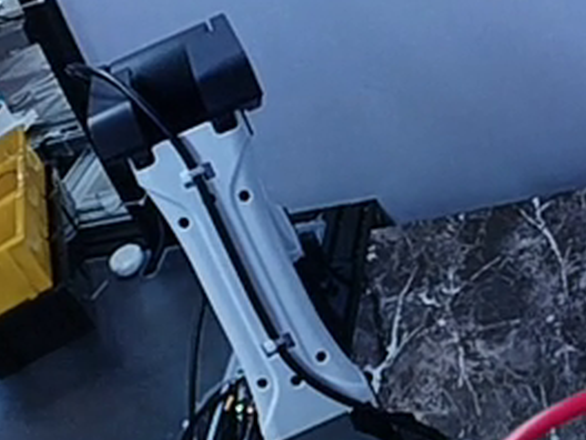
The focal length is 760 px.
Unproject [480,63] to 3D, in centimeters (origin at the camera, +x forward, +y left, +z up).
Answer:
(78.0, -19.9, 16.6)

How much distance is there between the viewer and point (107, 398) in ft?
2.63

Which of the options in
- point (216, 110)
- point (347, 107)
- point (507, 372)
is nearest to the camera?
point (216, 110)

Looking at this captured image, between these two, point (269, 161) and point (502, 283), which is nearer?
point (502, 283)

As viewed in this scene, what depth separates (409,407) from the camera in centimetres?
64.9

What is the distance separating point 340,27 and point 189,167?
44.0cm

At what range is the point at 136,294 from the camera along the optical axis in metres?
0.94

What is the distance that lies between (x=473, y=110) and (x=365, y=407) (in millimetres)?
495

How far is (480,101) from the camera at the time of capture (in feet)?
2.65

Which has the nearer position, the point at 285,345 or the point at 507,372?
the point at 285,345

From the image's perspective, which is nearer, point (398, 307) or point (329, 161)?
point (398, 307)

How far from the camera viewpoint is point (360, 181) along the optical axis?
907 mm

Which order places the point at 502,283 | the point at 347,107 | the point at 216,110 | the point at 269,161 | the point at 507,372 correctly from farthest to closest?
the point at 269,161 > the point at 347,107 > the point at 502,283 > the point at 507,372 > the point at 216,110

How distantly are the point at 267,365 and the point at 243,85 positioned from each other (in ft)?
0.48

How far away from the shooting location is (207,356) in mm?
802

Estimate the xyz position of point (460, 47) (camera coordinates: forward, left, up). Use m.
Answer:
(0.773, -0.176, 0.181)

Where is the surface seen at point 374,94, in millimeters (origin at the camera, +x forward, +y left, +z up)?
(831, -89, 139)

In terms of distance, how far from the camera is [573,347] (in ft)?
2.06

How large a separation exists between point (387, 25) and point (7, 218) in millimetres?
517

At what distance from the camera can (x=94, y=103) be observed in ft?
1.33

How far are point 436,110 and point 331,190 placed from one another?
17.1cm

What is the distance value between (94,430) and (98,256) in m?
0.34

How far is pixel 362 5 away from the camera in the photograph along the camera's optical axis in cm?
76.6
